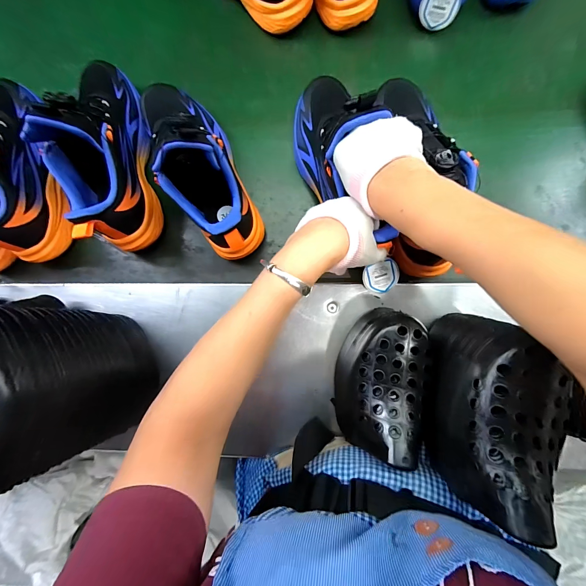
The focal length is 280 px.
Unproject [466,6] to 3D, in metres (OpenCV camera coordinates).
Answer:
(0.252, -0.416, 0.412)

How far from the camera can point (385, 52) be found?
0.427 metres

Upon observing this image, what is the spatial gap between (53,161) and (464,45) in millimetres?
577

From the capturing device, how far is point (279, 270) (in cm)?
25.1

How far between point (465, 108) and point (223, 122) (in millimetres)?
351

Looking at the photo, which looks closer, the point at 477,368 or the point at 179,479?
the point at 179,479

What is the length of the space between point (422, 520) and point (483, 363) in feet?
0.416

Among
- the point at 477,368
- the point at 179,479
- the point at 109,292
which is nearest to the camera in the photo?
the point at 179,479

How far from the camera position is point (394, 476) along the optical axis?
0.903 feet

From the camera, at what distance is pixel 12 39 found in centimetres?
46.7

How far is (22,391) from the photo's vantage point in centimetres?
23.3

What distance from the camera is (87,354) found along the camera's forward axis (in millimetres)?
295

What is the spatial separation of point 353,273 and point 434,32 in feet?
1.236

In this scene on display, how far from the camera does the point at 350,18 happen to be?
0.397 metres

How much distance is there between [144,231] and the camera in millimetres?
390

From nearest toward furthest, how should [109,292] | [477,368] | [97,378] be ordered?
1. [477,368]
2. [97,378]
3. [109,292]

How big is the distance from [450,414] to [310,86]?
42.7cm

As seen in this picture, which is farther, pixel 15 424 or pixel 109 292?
pixel 109 292

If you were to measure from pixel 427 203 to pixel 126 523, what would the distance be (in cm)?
31.0

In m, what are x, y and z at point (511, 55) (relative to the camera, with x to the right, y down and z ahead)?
(0.321, -0.348, 0.418)

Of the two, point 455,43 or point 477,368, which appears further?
point 455,43

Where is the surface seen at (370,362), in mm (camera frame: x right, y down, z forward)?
(82, 74, 301)

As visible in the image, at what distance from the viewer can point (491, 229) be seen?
198 mm
